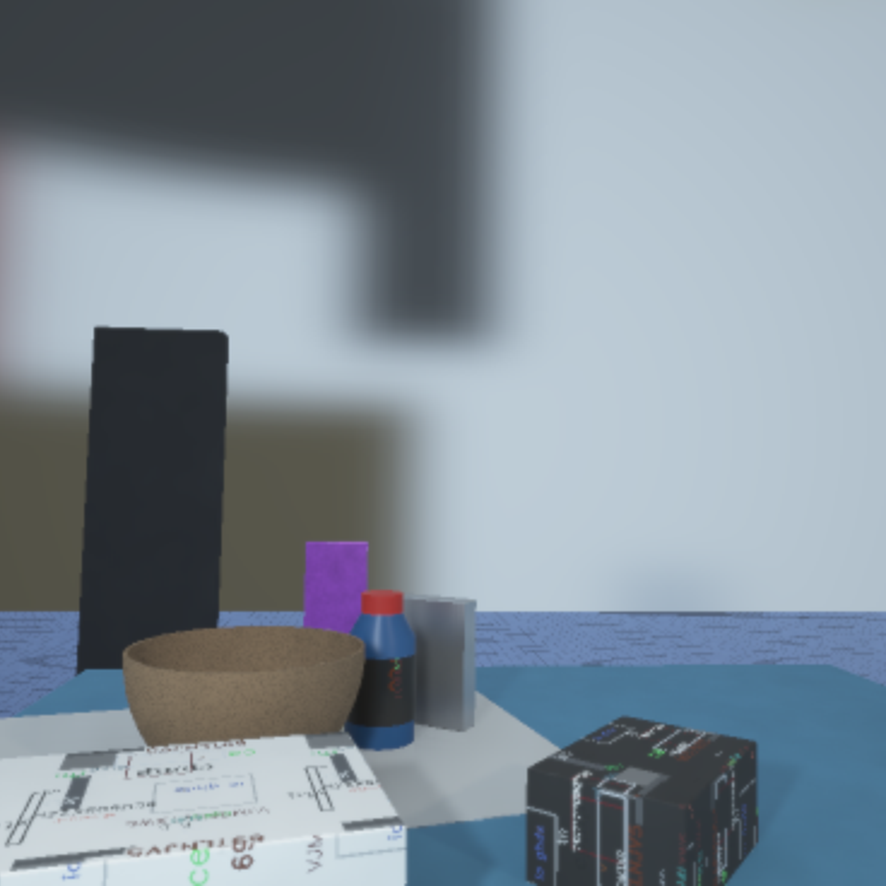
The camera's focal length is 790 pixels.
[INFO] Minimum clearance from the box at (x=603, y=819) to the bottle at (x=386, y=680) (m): 0.158
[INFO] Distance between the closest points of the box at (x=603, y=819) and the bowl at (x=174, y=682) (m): 0.132
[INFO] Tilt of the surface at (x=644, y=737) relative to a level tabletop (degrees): 0
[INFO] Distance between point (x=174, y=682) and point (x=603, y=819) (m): 0.227
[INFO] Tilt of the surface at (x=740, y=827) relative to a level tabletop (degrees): 90
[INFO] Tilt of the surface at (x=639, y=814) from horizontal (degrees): 90
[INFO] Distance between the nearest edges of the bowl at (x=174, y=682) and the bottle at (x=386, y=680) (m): 0.009
